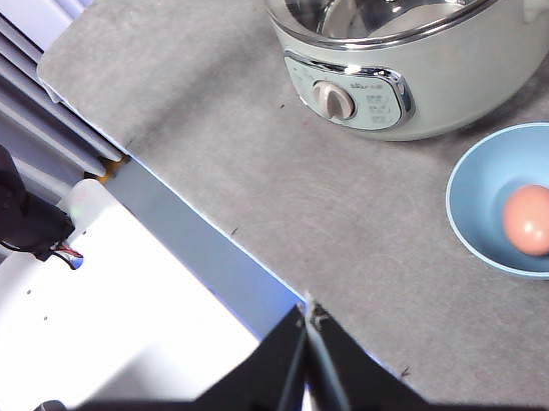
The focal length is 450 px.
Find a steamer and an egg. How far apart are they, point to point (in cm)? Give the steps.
Steamer: pixel (431, 84), depth ~ 34.2 cm
Egg: pixel (533, 219), depth ~ 32.8 cm
Offset in the image plane ~ 12.4 cm
Depth offset = 34.2 - 32.8 = 1.4 cm
Distance = sqrt(offset in the image plane**2 + depth offset**2) = sqrt(12.4**2 + 1.4**2) = 12.5 cm
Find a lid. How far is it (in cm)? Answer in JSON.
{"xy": [382, 14], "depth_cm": 47.3}
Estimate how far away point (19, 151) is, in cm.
146.0
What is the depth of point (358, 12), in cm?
46.1
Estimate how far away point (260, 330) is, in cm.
41.6
